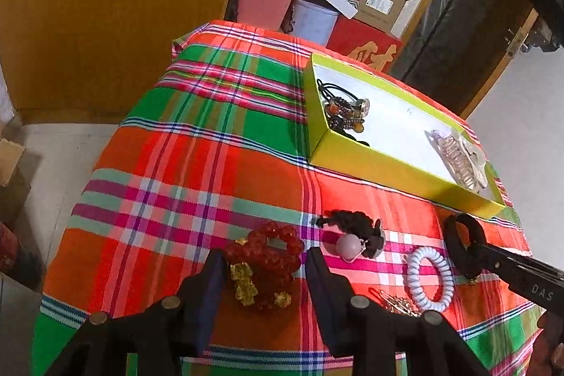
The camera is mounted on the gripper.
[INFO] width of the pink charm @ (348, 245) in scene (millimeters): 16
[INFO] the pink charm @ (348, 245) depth (from camera) (millimeters): 140
